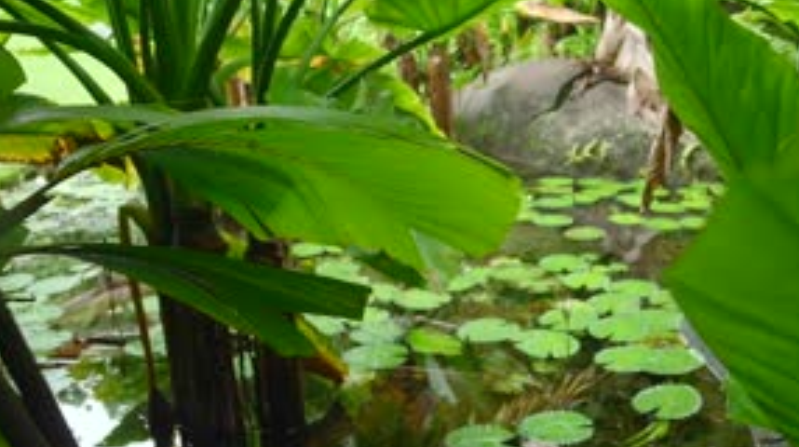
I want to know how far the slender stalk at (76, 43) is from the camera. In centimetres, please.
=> The camera is 164.3 centimetres from the slender stalk at (76, 43).
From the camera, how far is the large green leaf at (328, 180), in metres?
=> That's 1.213 metres.
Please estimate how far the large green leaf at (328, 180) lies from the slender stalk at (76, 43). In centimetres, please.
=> That's roughly 76.8 centimetres.
